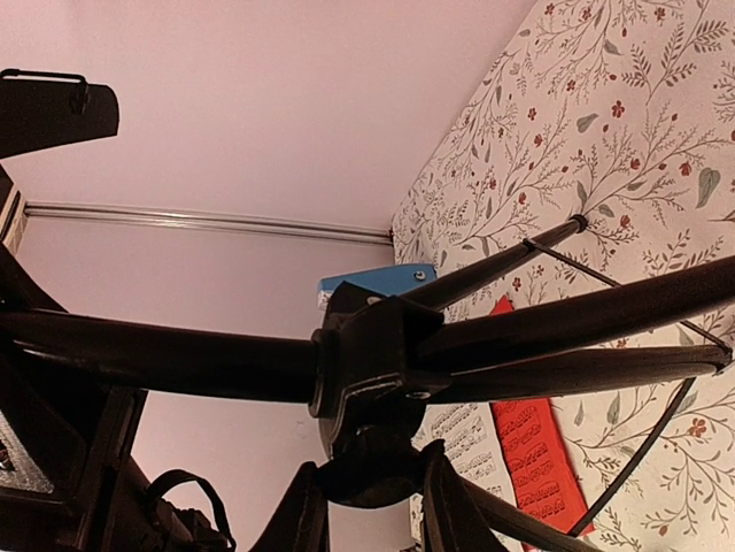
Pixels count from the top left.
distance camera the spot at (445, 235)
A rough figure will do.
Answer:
approx. 65 centimetres
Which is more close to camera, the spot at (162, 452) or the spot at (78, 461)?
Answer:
the spot at (78, 461)
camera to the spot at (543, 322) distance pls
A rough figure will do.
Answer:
approx. 8 centimetres
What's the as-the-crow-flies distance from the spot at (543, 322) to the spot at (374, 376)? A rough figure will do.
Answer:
approx. 4 centimetres
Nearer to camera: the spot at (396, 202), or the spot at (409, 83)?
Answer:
the spot at (409, 83)
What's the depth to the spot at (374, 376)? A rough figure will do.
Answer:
approx. 8 centimetres
